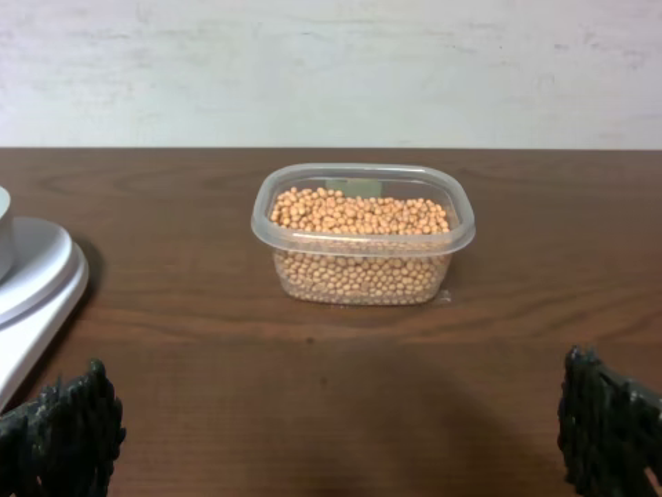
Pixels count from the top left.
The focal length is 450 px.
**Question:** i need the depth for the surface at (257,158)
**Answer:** 57.5 cm

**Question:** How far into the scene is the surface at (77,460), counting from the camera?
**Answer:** 8.3 cm

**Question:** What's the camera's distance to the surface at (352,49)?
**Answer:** 53.6 cm

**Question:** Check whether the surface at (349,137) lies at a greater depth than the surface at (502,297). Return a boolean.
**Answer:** true

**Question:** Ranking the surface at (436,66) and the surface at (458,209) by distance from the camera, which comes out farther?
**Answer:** the surface at (436,66)

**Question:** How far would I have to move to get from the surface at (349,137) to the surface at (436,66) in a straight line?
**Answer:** 13.9 cm

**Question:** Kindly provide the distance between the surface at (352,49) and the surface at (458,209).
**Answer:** 29.6 cm

